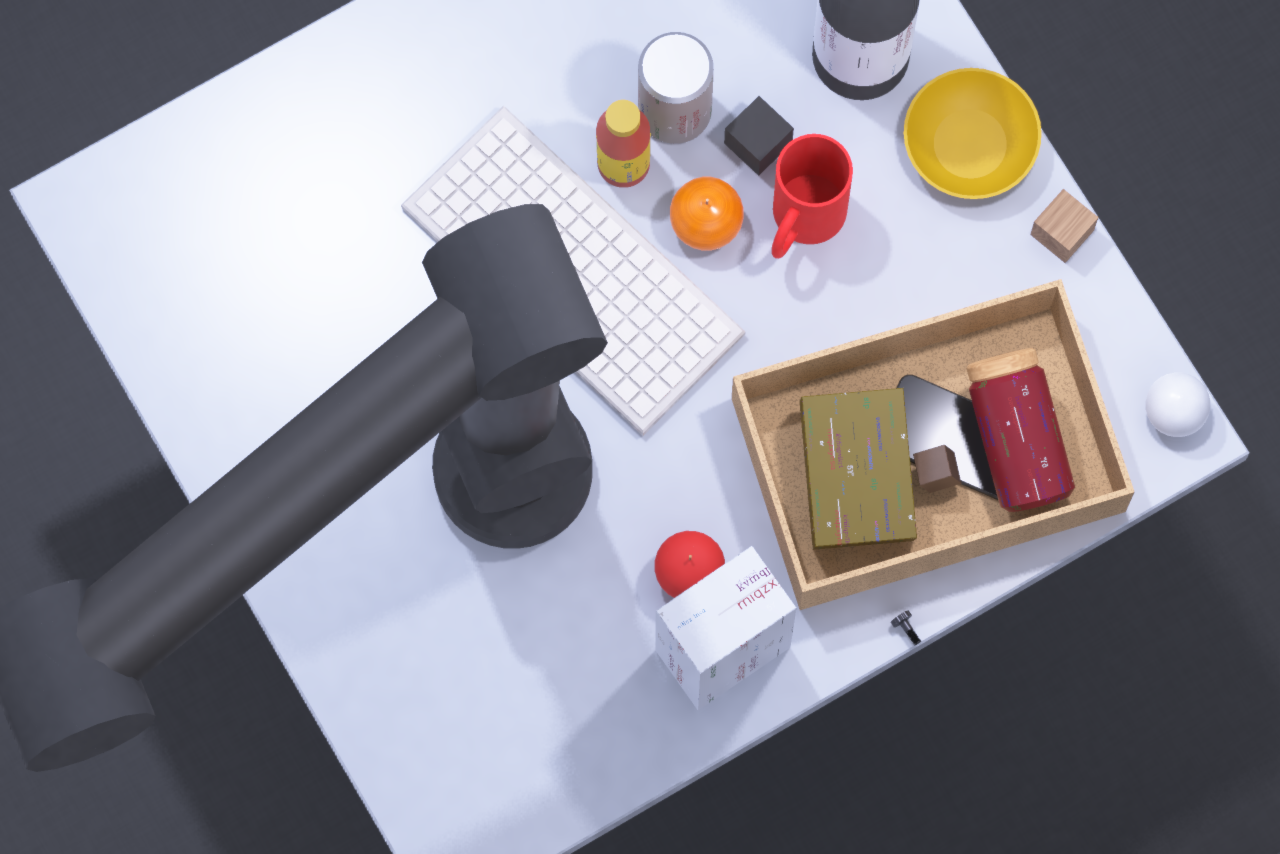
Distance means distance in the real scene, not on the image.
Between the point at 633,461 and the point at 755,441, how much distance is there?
0.130 meters

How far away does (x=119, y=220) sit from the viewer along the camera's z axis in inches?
157.89

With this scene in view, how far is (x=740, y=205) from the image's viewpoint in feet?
13.016

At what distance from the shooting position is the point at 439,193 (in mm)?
3998

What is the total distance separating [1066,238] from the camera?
13.000 feet

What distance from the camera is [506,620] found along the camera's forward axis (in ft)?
12.859

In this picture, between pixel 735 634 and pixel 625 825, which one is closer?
pixel 735 634

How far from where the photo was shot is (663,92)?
12.831ft

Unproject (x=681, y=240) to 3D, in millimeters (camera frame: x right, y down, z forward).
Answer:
(37, -165, 3978)

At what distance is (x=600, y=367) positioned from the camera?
3958mm

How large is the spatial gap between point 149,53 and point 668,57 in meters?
0.953

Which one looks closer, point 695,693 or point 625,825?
point 695,693

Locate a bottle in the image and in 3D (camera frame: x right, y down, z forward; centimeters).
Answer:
(623, 144), at (-1.4, -24.6, 391.6)

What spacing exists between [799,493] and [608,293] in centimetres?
24.5

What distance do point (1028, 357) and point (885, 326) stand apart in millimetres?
165

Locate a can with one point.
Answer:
(676,87)

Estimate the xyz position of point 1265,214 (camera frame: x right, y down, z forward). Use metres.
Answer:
(0.648, -0.220, 4.657)

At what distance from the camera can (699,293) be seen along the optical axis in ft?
13.052

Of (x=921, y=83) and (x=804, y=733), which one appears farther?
(x=804, y=733)
